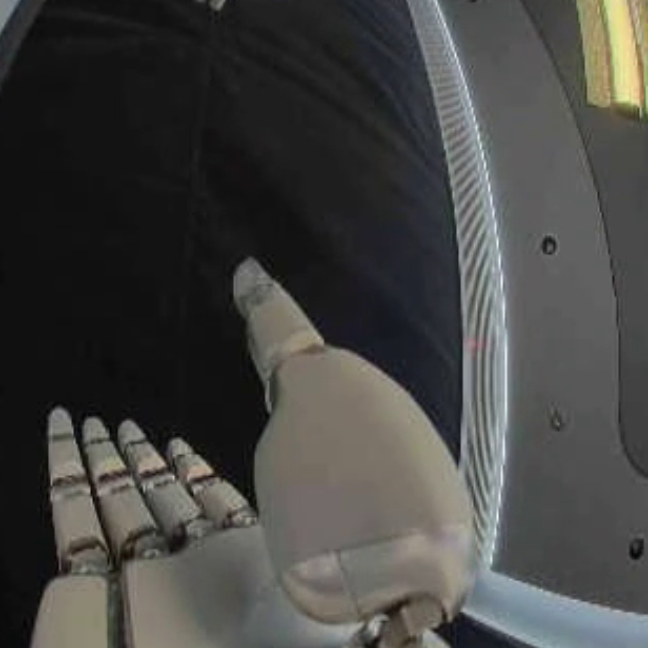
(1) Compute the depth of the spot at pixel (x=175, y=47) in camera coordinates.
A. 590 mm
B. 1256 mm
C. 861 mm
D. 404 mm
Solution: A.
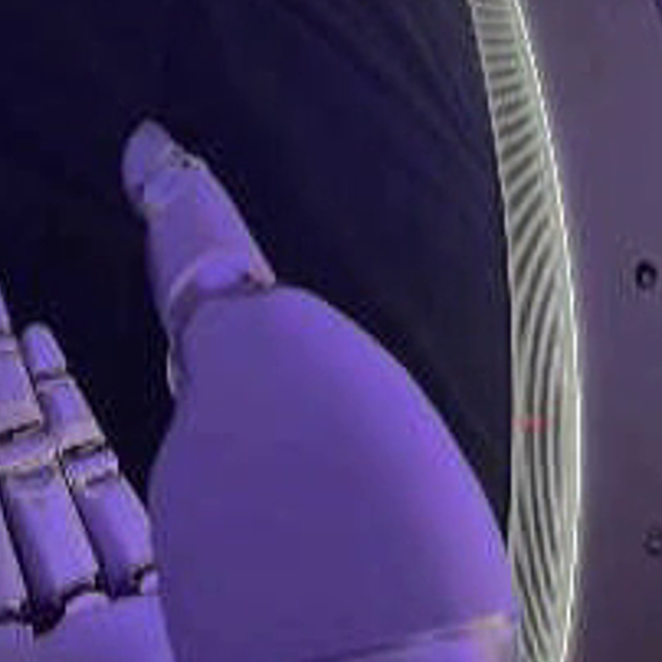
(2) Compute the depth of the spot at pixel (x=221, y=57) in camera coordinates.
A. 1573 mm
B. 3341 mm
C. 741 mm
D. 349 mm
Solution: C.
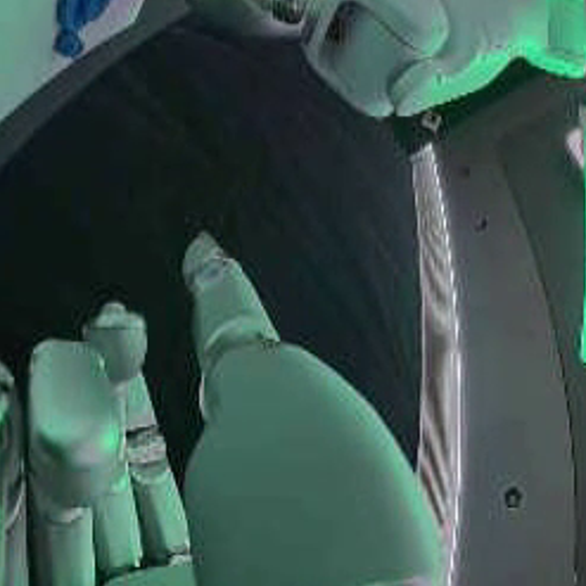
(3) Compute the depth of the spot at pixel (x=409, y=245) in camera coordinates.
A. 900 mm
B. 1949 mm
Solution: B.
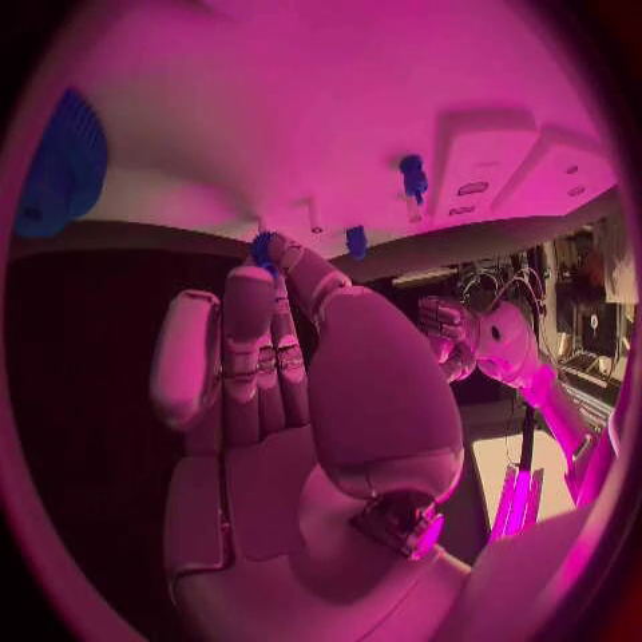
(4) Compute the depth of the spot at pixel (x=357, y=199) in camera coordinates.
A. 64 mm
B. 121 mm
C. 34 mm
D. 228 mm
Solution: B.
